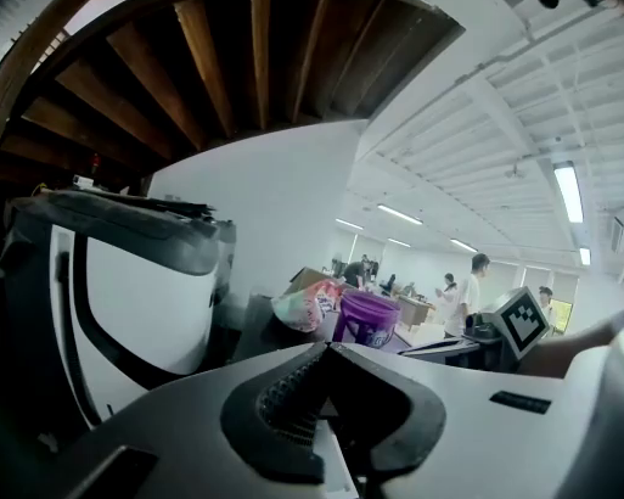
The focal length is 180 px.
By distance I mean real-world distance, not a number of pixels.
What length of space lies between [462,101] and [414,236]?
4.076 m

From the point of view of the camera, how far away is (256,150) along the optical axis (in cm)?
146.5

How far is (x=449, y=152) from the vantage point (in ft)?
5.574

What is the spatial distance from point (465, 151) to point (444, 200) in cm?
132.4

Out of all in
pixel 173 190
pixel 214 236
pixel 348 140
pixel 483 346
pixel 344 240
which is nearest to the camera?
pixel 483 346

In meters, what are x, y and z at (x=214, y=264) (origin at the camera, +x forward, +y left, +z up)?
(0.558, 0.312, -0.048)

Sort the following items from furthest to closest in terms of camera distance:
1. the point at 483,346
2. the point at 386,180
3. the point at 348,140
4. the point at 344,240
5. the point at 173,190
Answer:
the point at 344,240
the point at 386,180
the point at 348,140
the point at 173,190
the point at 483,346

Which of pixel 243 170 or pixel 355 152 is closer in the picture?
pixel 243 170

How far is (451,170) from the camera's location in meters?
2.006

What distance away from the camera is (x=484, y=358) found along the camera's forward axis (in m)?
0.142

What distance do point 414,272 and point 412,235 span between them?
113.4 cm

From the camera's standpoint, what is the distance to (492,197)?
2061 mm

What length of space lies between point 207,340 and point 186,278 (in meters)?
0.284

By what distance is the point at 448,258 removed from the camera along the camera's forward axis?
471.2cm

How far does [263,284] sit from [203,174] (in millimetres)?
1090

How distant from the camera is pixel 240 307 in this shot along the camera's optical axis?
1.613 meters

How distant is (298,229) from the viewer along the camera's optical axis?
1655 millimetres

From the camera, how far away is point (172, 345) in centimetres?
36.8

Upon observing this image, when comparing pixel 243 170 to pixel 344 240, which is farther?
pixel 344 240

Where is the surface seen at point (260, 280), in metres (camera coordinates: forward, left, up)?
(1.628, 0.462, -0.279)

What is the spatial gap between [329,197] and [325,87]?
3.042ft

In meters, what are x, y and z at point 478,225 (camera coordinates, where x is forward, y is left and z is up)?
(3.024, -3.521, 0.522)
